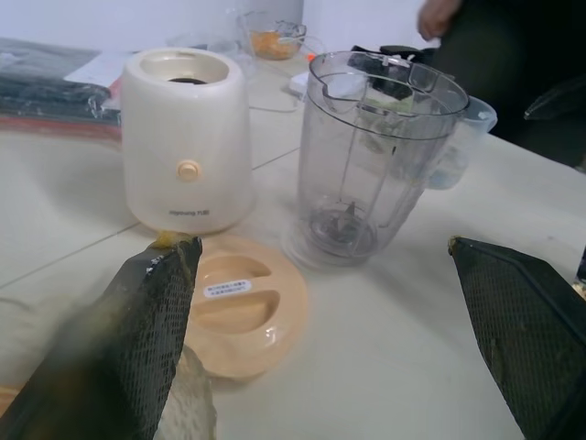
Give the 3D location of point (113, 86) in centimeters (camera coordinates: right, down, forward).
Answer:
(-23.0, -17.4, 47.6)

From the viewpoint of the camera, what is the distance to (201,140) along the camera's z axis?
312 mm

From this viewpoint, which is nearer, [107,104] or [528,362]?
[528,362]

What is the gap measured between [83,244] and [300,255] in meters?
0.203

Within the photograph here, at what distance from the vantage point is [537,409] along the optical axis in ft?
0.210

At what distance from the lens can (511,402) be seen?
71 millimetres

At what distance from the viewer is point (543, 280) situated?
0.220ft

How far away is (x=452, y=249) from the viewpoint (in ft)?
0.307

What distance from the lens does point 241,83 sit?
1.076 feet

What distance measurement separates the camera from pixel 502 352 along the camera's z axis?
0.075 metres

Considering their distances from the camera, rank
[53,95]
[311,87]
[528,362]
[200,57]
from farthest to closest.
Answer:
1. [53,95]
2. [200,57]
3. [311,87]
4. [528,362]

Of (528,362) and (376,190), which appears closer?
(528,362)

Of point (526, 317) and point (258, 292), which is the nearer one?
point (526, 317)

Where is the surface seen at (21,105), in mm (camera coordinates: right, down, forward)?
(-342, -144, 463)

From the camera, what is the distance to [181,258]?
8.3 cm

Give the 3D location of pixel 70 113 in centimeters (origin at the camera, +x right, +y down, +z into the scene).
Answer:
(-28.3, -13.7, 46.9)

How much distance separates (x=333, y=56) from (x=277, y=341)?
0.227 meters

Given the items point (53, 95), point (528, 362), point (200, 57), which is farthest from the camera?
point (53, 95)

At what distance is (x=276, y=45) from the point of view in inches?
30.59

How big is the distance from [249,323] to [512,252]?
0.220 meters

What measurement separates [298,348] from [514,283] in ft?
0.737

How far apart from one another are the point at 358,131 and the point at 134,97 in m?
0.190

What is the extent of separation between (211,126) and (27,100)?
12.41 inches
